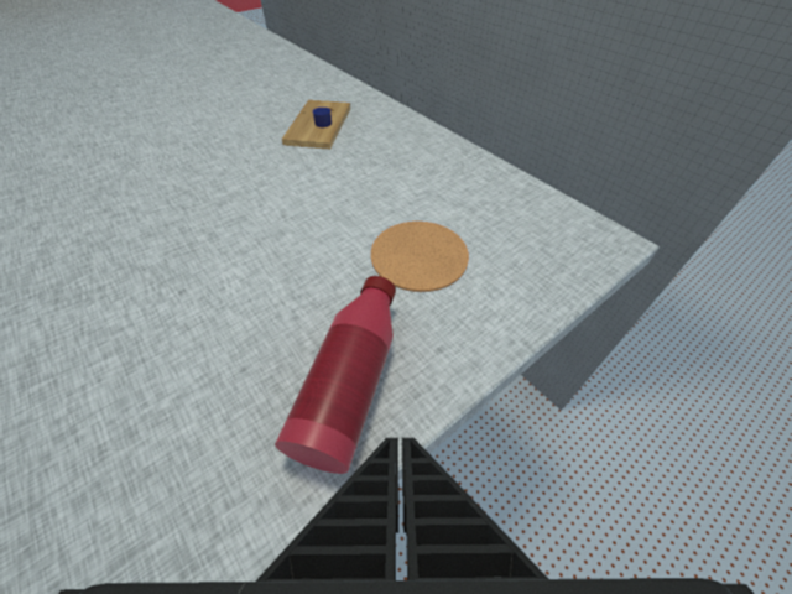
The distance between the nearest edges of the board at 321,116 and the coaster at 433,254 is 19.3 cm.
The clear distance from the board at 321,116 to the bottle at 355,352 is 28.6 cm.
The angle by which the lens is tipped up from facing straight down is 39 degrees.
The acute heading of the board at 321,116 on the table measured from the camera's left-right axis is 81 degrees.
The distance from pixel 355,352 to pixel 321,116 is 41.6 cm.
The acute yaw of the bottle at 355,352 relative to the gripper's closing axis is 74 degrees.
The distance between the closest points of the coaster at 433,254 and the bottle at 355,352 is 2.6 cm.
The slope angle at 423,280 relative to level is 0 degrees.
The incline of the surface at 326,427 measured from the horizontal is 19 degrees.
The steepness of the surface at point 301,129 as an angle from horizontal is 0 degrees.
